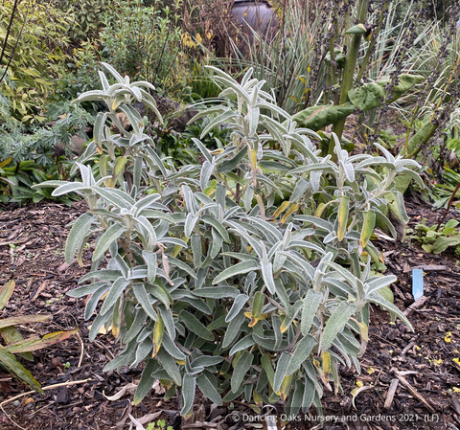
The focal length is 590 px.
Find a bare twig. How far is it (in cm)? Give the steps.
Position in the image: (415, 394)
Edges: (396, 373), (435, 412)
Apparent size = √((435 - 396)² + (412 - 373)²) = 55 px
True size ≈ 11.5 cm
Depth = focal length × true size / apparent size = 590 × 11.5 / 55 = 123.4 cm
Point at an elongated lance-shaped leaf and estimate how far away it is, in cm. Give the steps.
Position in the image: (336, 323)
Edges: (321, 347), (349, 304)
Apparent size = √((349 - 321)² + (347 - 304)²) = 51 px
True size ≈ 7.8 cm
Depth = focal length × true size / apparent size = 590 × 7.8 / 51 = 90.2 cm
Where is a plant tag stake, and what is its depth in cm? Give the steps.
Position in the image: (417, 283)
Edges: (416, 299), (418, 269)
Apparent size = √((418 - 416)² + (299 - 269)²) = 30 px
True size ≈ 7.6 cm
Depth = focal length × true size / apparent size = 590 × 7.6 / 30 = 149.5 cm
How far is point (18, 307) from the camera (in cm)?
138.2
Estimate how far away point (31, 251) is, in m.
1.608
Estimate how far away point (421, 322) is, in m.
1.451
